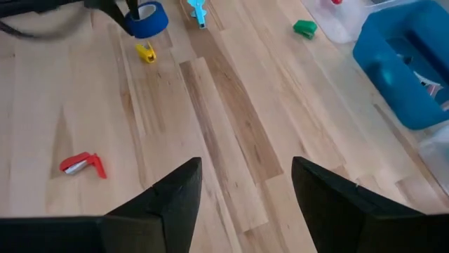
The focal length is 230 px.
the blue bin located at (418, 56) L-R distance from jaws = 32 cm to the right
depth reading for the green block located at (304, 27) = 40 cm
sideways offset of the tape roll located at (145, 27) from fingertips = 13 cm to the left
the green block located at (304, 27) offset left or right = 12 cm to the right
